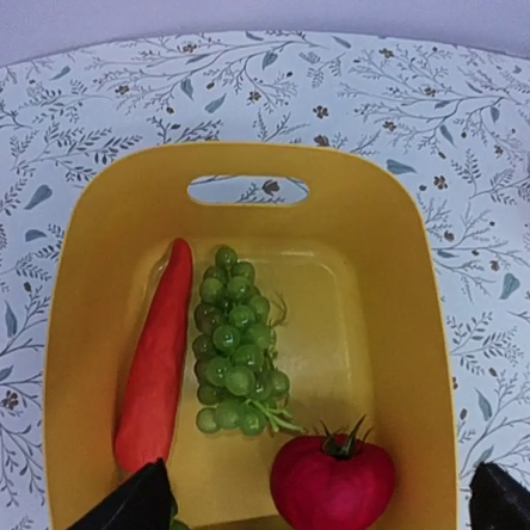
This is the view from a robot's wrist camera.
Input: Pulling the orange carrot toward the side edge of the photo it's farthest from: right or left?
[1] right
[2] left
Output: 1
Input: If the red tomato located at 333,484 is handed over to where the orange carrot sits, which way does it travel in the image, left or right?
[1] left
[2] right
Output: 1
